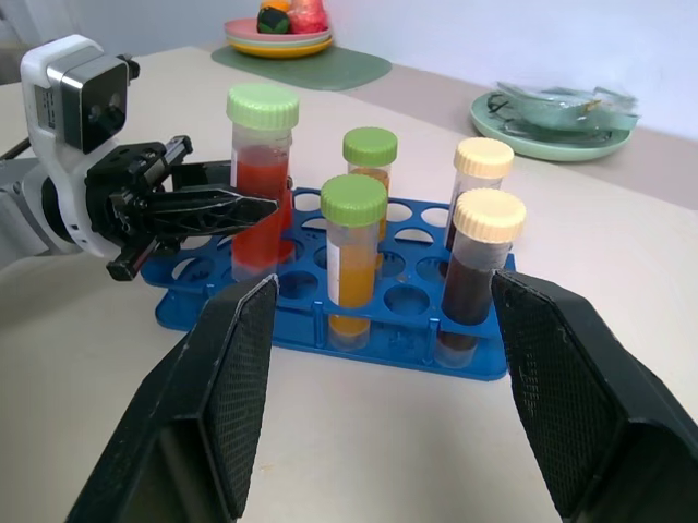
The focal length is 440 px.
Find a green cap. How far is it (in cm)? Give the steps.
Location: (352, 198)
Opposite edges: (321, 201), (386, 201)
Apparent size = 386 − 321 = 65 px
Real size ≈ 3.3 cm
Distance = focal length × real size ÷ apparent size = 440 × 3.3 ÷ 65 = 22.3 cm
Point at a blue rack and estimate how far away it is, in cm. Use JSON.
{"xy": [404, 311], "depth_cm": 26.9}
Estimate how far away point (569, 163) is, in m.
0.493
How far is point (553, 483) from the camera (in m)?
0.073
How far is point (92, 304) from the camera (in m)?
0.305
